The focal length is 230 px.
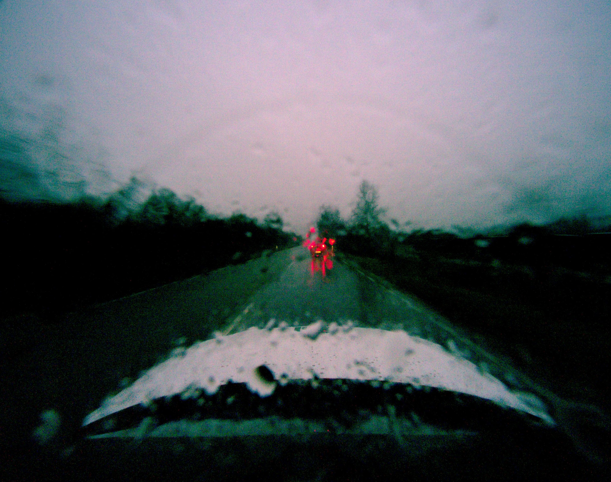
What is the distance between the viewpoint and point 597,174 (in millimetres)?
6134

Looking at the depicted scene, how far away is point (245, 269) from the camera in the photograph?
1249 cm

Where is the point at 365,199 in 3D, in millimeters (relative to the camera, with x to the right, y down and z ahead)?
(7659, -5451, 31493)

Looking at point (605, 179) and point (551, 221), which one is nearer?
point (605, 179)

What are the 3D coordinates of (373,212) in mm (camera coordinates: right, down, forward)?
(8728, -3617, 31222)

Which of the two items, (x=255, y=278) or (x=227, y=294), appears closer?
(x=227, y=294)

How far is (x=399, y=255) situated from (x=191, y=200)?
19.4 metres

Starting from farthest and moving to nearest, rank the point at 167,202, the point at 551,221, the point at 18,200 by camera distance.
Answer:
the point at 167,202 → the point at 18,200 → the point at 551,221

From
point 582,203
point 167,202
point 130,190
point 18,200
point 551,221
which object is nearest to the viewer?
point 582,203

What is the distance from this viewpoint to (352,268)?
12.8 m

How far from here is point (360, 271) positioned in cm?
1154

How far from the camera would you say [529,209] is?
728 cm

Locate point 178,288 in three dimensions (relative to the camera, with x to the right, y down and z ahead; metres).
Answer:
(-4.52, 1.65, 7.88)

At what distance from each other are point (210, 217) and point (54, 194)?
15.0 meters

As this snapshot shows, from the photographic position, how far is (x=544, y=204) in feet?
23.1

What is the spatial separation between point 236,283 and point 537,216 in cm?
1036

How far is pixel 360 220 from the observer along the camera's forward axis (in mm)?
31888

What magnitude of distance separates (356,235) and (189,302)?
35.1 m

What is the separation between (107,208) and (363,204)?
26426 millimetres

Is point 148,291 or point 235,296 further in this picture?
point 148,291

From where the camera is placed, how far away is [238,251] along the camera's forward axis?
27.3 meters

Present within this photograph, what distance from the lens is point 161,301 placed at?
5.98 m

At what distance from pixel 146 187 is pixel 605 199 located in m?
24.0
